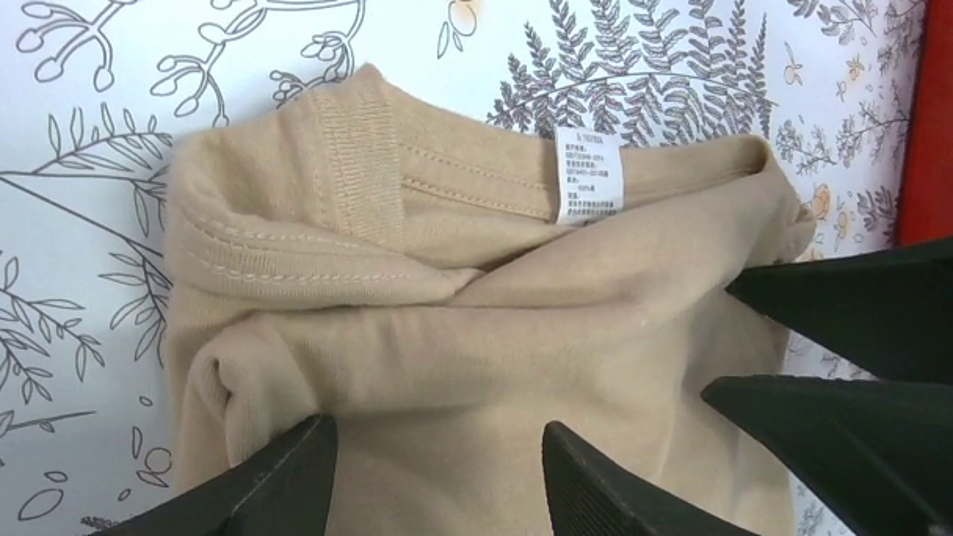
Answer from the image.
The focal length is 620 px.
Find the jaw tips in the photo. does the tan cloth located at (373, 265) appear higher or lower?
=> higher
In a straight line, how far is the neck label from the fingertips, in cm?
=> 10.2 cm
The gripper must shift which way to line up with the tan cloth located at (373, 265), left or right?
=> left
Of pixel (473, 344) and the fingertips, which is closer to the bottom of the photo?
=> the fingertips
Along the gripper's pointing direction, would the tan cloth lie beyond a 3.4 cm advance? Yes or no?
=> no
